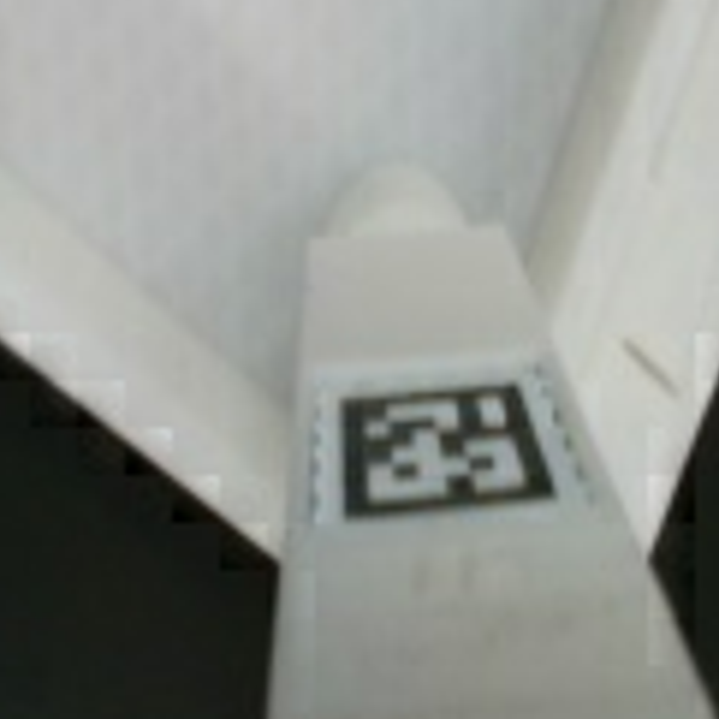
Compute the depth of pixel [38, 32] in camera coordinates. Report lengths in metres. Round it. around 0.17 m
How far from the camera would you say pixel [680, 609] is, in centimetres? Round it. around 19 cm
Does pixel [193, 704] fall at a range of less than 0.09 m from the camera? no
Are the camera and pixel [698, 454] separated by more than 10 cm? yes
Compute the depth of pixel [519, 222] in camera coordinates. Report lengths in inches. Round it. around 7 in
